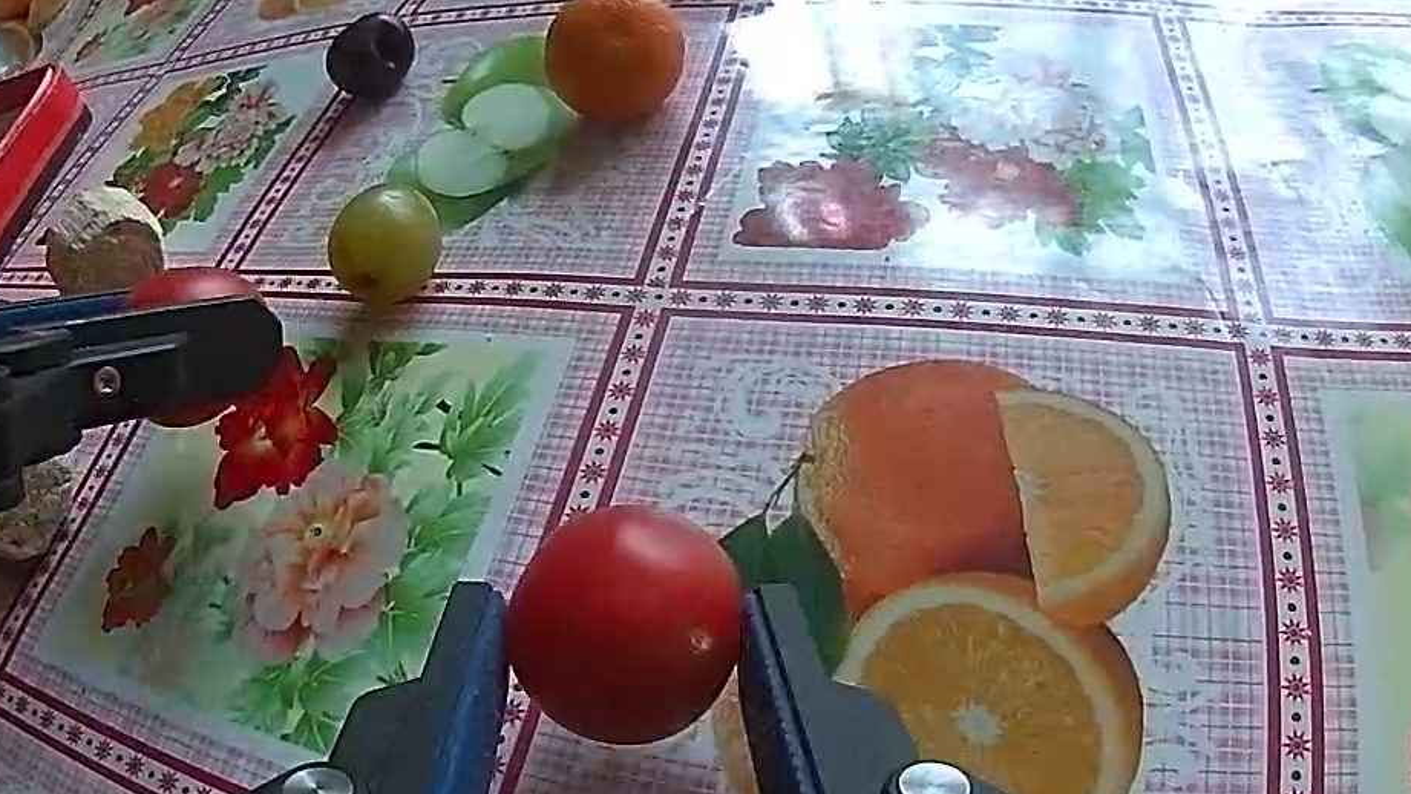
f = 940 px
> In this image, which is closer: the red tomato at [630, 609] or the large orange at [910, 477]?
The red tomato
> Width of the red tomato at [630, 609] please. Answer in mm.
29mm
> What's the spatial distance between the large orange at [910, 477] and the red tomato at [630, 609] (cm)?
6.7cm
